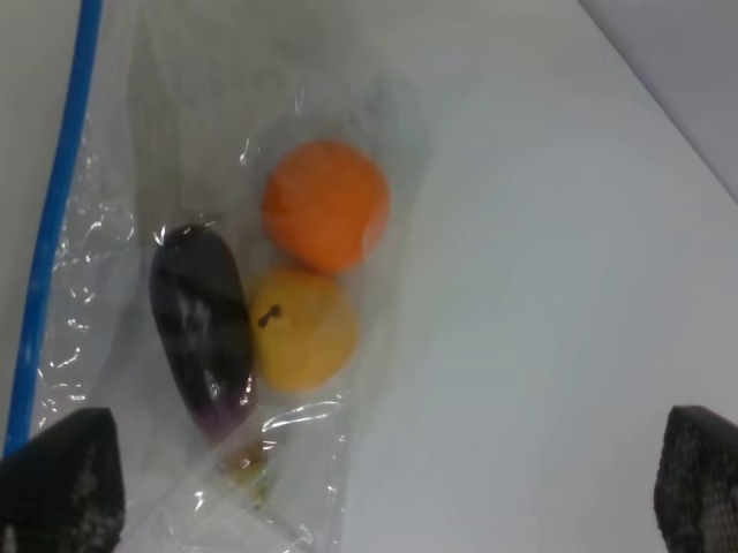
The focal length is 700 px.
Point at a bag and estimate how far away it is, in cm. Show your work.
Location: (249, 156)
Edges: (37, 247), (391, 299)
Span in pixels = √((391 - 37)² + (299 - 247)²) = 358 px
True span ≈ 21.3 cm
Depth = focal length · true span / span in pixels = 700 · 21.3 / 358 = 41.6 cm
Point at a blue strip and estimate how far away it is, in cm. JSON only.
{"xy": [24, 403], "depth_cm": 39.8}
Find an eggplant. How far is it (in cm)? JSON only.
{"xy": [196, 293], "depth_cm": 35.4}
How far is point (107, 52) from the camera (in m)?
0.436
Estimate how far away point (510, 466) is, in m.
0.458
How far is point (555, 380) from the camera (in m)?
0.475
